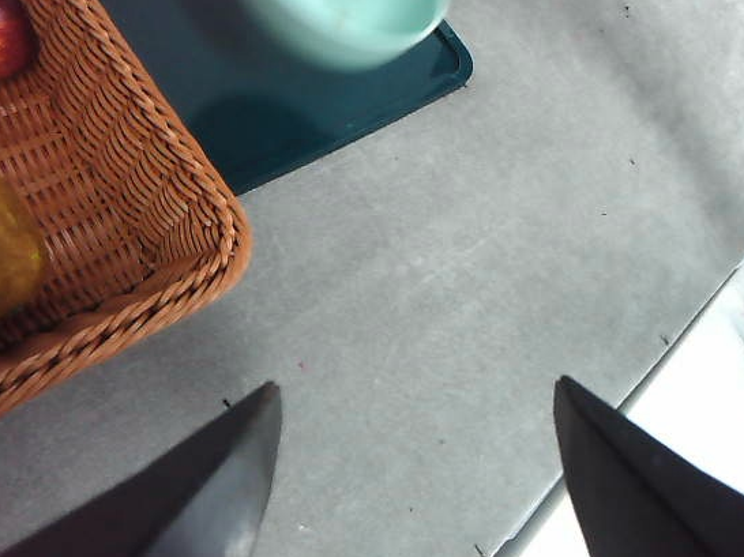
> How far left or right should I steer the arm to line up with the red apple @ x=6, y=44?
Left by 7.7 inches
> How far left or right should I steer the arm to line up with the basket @ x=142, y=224?
Left by 5.7 inches
> How far left or right should I steer the arm to line up with the black tray @ x=263, y=112?
Left by 4.0 inches
> Give the up/down error between the gripper's forward axis and the black tray @ x=263, y=112, measured in the wrist camera view.
Up by 0.6 inches
> Going by the picture from the wrist, should the gripper shift up or shift down to point at the red apple @ x=6, y=44?
Up
> Along the gripper's axis, how far is the basket @ x=142, y=224 ahead of the jaws?
7.8 inches
> how far ahead along the gripper direction is the black tray @ x=263, y=112
11.5 inches
